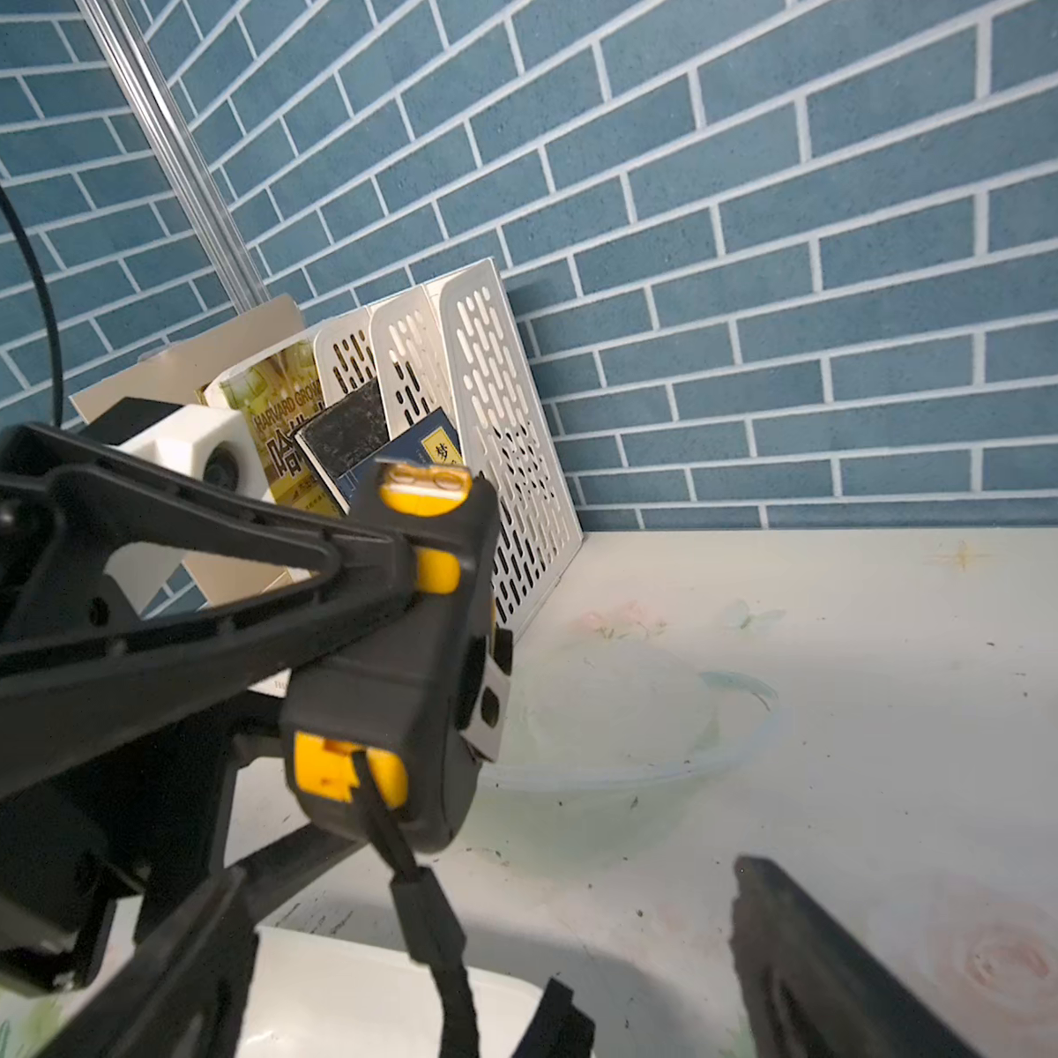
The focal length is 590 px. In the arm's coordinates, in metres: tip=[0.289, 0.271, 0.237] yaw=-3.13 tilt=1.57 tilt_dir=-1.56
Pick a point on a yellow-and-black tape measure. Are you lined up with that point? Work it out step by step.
Yellow-and-black tape measure: pixel (401, 659)
Where the gripper would land, going straight down: below the image
Error right in the image: about -0.007 m
Error up in the image: about 0.030 m
Image right, in the arm's axes = (cos(yaw), sin(yaw)) = (cos(-3.13), sin(-3.13)) = (-1.000, -0.012)
Image up, in the arm's axes = (-sin(yaw), cos(yaw)) = (0.012, -1.000)
Move = error right * image right + error up * image up = -0.007 * (-1.000, -0.012) + 0.030 * (0.012, -1.000) = (0.007, -0.030) m
New position = tip + move = (0.289, 0.271) + (0.007, -0.030) = (0.296, 0.241) m
Distance to move = sqrt(0.007^2 + (-0.030)^2) = 0.031 m
Lined up (within 0.02 m)? 0.031 >= 0.02, so no
